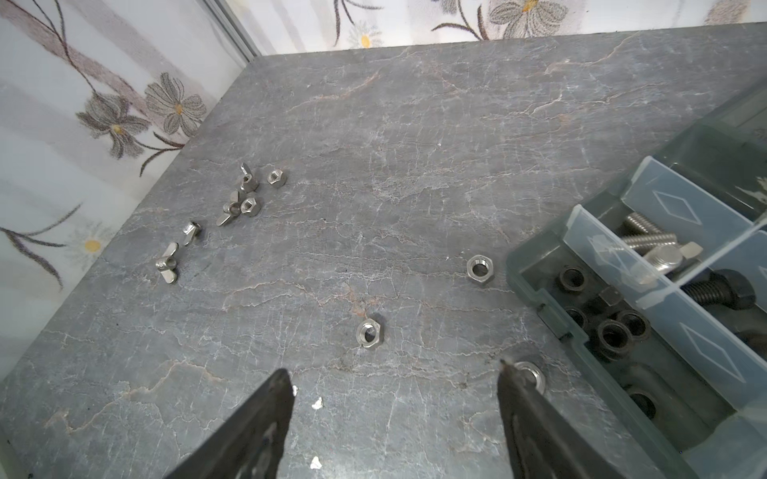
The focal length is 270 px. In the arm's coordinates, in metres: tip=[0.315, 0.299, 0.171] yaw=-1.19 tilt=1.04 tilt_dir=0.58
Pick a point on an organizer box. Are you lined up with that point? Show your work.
Organizer box: pixel (529, 270)
Where the gripper would land if lowered vertically: (452, 395)
Offset right in the image ≈ 0.081 m
Offset up in the image ≈ 0.090 m
Image right, in the arm's axes = (cos(yaw), sin(yaw)) = (cos(-1.19), sin(-1.19)) = (0.372, -0.928)
Image up, in the arm's axes = (-sin(yaw), cos(yaw)) = (0.928, 0.372)
Move = offset right * image right + offset up * image up = 0.081 * (0.372, -0.928) + 0.090 * (0.928, 0.372) = (0.114, -0.042) m
New position = tip + move = (0.315, 0.299) + (0.114, -0.042) = (0.429, 0.257) m
Length of the move = sqrt(0.114^2 + (-0.042)^2) = 0.121 m
Lined up (within 0.02 m)? 0.121 >= 0.02, so no
